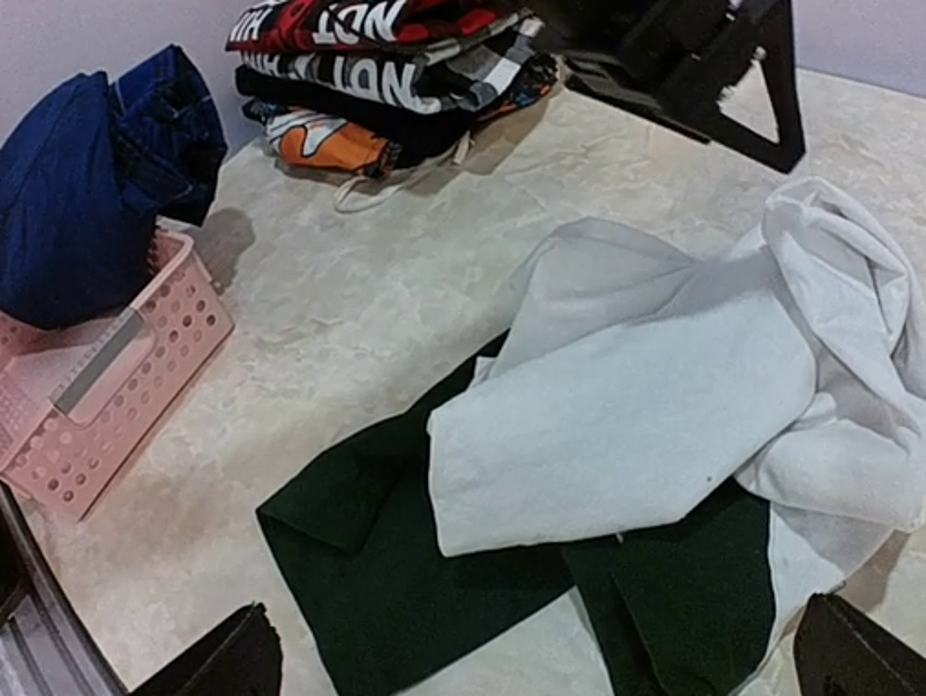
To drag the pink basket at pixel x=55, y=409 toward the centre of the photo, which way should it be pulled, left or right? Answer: Right
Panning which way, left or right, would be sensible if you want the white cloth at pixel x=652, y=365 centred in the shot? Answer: Right
